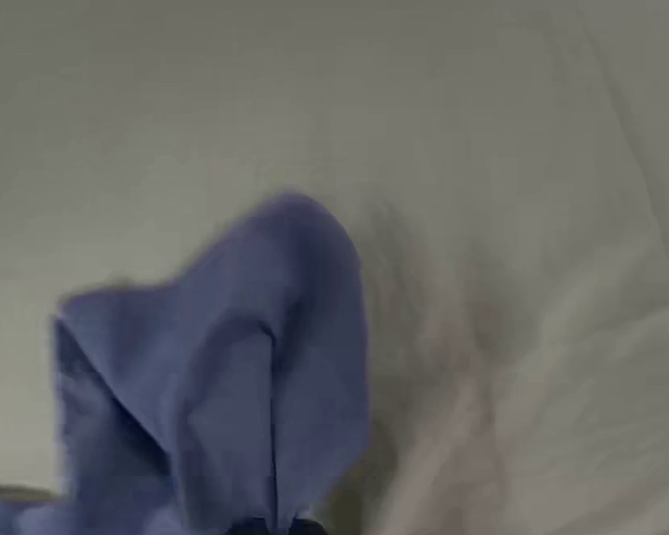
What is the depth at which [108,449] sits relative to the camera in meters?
0.150

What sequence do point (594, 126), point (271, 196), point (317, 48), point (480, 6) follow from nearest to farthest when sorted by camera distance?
1. point (271, 196)
2. point (594, 126)
3. point (317, 48)
4. point (480, 6)

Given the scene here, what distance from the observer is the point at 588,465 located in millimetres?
153

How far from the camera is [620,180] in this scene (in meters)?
0.212

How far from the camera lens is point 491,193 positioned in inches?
8.12

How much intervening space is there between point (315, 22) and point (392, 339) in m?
0.211

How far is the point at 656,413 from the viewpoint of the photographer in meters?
0.161

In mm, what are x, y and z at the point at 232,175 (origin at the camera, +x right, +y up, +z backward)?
(-48, 44, -212)

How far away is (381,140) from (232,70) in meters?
0.100

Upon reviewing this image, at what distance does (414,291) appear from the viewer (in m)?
0.185

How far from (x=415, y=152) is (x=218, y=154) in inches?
3.74

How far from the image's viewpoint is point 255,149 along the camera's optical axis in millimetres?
219

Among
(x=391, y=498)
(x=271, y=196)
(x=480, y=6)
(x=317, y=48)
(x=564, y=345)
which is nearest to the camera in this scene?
(x=391, y=498)

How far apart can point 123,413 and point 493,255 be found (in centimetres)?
16.5

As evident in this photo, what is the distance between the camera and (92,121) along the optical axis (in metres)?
0.235

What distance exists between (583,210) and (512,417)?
4.23 inches

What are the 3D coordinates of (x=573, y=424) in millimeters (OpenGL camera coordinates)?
(96, -59, -160)

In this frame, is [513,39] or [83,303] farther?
[513,39]

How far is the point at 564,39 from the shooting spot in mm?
268

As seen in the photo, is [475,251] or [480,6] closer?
[475,251]

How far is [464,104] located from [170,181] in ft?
0.514

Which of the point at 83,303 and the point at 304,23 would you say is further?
the point at 304,23

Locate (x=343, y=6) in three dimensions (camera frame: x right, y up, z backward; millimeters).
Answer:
(9, 175, -280)
